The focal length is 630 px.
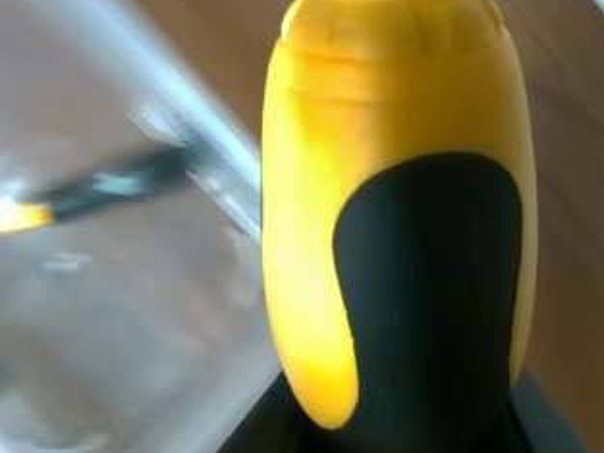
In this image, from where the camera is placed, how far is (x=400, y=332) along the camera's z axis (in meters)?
0.07

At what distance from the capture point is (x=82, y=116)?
350 mm

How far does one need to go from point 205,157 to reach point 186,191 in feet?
0.07

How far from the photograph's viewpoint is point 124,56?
355 millimetres

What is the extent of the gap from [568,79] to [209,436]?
31.3cm

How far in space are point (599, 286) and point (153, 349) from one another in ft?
0.90

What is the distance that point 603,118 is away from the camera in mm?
400

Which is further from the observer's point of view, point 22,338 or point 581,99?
point 581,99

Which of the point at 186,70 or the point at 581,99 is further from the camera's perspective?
the point at 581,99

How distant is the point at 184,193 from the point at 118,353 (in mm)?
89

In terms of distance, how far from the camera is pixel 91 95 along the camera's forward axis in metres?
0.35

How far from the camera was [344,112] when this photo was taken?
64 millimetres

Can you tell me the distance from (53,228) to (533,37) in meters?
0.31

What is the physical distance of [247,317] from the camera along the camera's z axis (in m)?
0.36

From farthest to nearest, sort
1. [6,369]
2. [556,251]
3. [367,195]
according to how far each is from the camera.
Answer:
[556,251]
[6,369]
[367,195]

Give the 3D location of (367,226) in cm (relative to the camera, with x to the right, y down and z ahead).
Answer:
(0.7, 0.0, 6.4)

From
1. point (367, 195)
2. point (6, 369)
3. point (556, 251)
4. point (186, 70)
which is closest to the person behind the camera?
point (367, 195)

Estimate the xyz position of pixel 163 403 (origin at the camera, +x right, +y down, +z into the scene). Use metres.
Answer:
(-0.070, 0.092, 0.348)

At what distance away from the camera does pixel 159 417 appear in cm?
34.8

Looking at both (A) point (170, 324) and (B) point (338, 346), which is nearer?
(B) point (338, 346)

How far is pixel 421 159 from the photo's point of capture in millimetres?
62

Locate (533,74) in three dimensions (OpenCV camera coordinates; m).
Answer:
(0.154, -0.101, 0.393)

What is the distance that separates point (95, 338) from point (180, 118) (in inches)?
4.86
